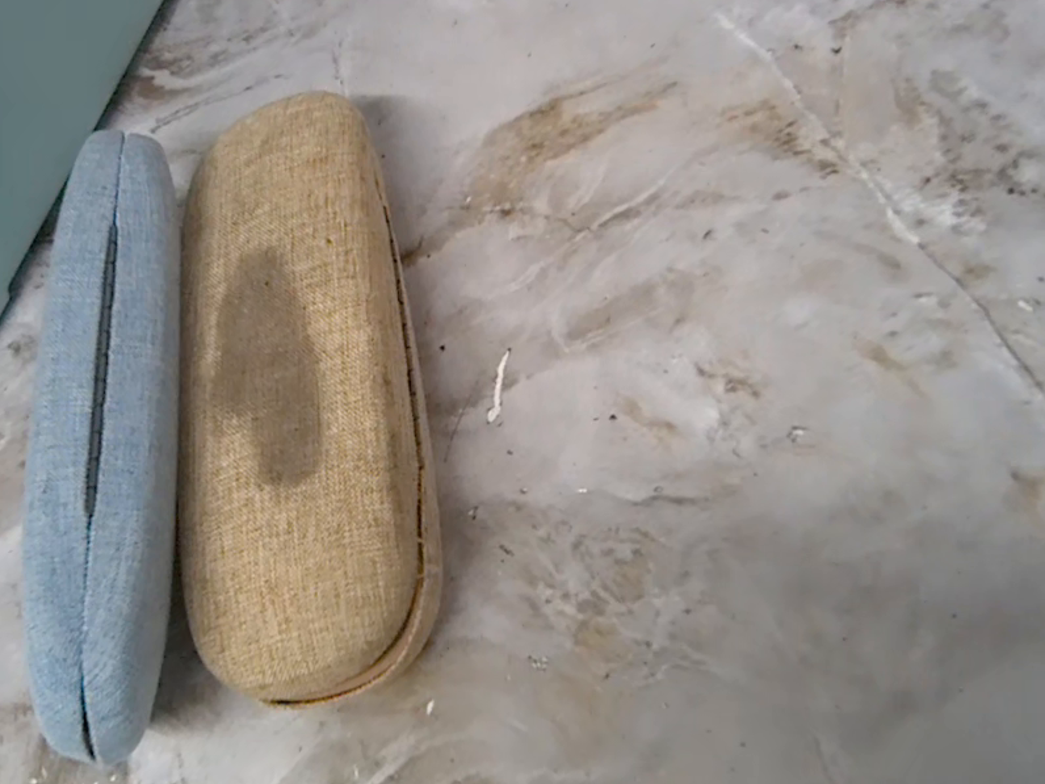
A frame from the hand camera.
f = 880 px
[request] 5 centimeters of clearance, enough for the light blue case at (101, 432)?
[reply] Yes
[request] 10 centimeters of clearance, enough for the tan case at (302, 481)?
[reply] Yes
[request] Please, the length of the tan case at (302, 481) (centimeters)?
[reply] 15.3 centimeters
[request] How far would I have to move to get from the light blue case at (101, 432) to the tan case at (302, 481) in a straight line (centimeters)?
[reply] 4.9 centimeters
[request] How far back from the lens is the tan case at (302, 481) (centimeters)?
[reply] 20.4 centimeters
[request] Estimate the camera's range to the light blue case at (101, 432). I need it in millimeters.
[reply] 207 millimeters
